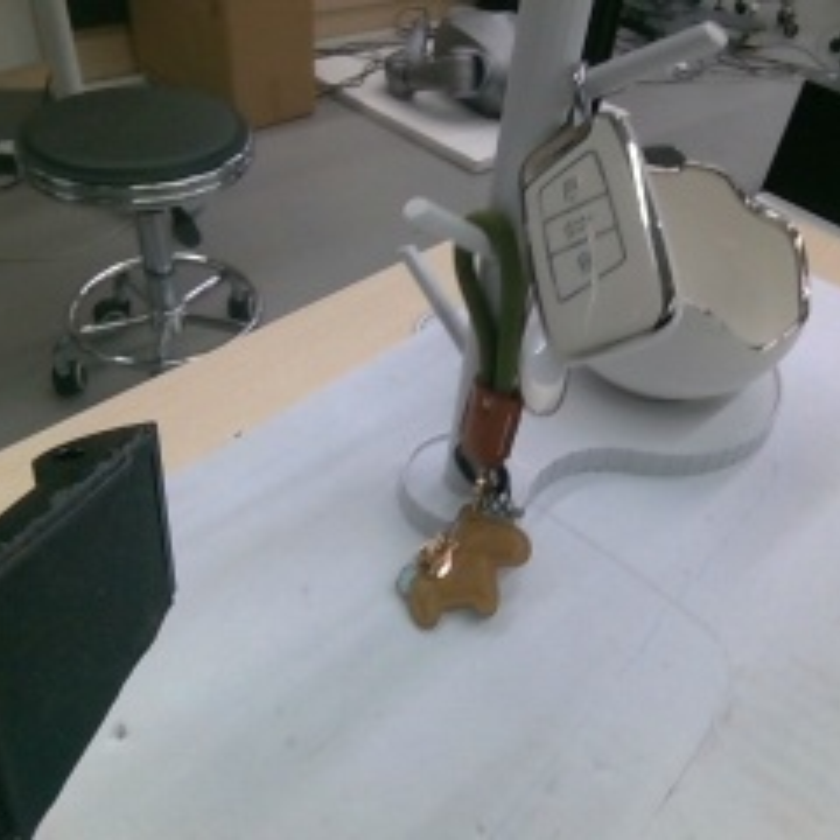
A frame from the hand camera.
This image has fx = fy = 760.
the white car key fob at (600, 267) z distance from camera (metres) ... 0.197
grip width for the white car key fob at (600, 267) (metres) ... 0.036
